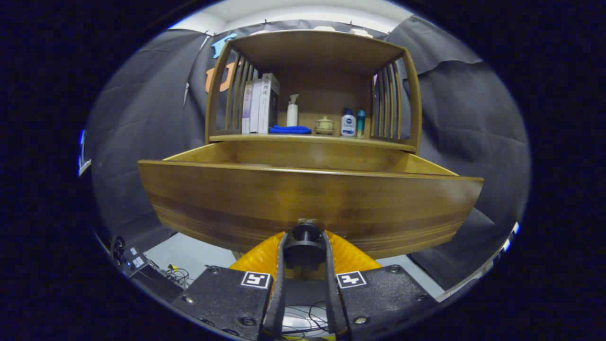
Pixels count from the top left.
Which one is deeper in the image, the white pump bottle at 292,110 or the spot at 204,115?
=> the spot at 204,115
Which one is deeper in the image, the blue cloth at 290,129 or the spot at 432,192?
=> the blue cloth at 290,129
Which one is deeper in the image, the wooden drawer at 310,203 or the countertop at 312,139?
=> the countertop
